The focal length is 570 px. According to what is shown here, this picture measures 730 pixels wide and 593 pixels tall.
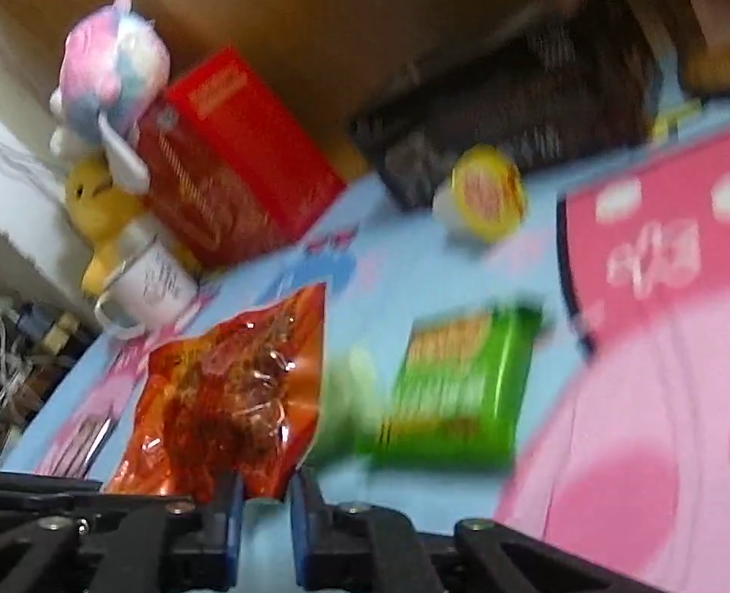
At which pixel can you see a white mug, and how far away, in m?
(148,286), 0.603 m

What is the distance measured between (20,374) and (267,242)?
60.7cm

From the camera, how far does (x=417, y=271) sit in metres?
0.344

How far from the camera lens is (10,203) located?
2.695ft

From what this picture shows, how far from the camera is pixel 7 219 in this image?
2.676 feet

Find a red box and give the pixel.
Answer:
[232,165]

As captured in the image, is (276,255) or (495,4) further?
(276,255)

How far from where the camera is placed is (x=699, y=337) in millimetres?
172

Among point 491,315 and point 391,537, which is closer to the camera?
point 391,537

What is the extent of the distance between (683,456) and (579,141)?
0.214 metres

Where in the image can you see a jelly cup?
[487, 195]

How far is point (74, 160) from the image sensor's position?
0.630 meters

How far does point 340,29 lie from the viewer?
0.497 meters

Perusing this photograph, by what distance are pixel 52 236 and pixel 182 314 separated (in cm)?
43.2

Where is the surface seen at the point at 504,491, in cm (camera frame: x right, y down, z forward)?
(4.9, 6.5, 18.2)

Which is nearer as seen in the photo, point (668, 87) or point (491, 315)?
point (491, 315)

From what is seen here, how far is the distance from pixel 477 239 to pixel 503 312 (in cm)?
10.9

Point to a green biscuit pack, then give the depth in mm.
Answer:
(460,385), 208 mm

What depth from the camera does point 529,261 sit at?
275 mm

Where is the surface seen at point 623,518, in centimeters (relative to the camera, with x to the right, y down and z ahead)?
(7.8, 6.2, 14.5)

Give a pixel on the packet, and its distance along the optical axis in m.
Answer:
[232, 408], 0.151 m

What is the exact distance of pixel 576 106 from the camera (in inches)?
11.62
